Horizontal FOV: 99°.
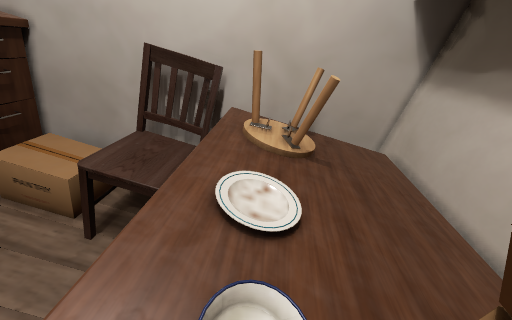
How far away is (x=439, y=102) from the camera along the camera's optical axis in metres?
0.947

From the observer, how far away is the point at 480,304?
0.448 meters

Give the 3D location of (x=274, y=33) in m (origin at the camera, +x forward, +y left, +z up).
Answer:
(1.085, -0.091, 0.623)

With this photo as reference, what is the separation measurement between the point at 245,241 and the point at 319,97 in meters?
0.500

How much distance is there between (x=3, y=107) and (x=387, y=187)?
1.970 metres

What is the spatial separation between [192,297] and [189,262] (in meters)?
0.055

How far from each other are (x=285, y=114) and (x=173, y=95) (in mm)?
628

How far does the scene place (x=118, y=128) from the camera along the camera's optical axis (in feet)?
4.686

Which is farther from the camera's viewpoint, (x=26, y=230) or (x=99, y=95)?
(x=99, y=95)

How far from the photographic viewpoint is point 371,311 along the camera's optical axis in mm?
368

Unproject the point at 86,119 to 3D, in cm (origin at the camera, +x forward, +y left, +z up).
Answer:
(142.5, 109.8, 26.2)

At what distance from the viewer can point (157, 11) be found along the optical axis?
1.100m

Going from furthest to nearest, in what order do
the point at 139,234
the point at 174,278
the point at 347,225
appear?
1. the point at 347,225
2. the point at 139,234
3. the point at 174,278

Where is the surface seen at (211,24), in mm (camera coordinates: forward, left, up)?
(1099, 222, 676)

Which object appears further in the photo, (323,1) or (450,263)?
(323,1)

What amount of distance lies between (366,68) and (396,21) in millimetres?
218

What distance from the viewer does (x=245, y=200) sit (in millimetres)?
517

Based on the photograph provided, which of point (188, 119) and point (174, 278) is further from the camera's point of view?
point (188, 119)

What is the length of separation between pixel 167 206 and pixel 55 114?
1554 millimetres

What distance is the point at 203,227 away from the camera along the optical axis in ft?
1.385

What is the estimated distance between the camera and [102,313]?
0.268m

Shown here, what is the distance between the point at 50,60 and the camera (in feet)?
4.187

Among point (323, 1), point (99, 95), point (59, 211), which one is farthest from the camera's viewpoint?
point (99, 95)
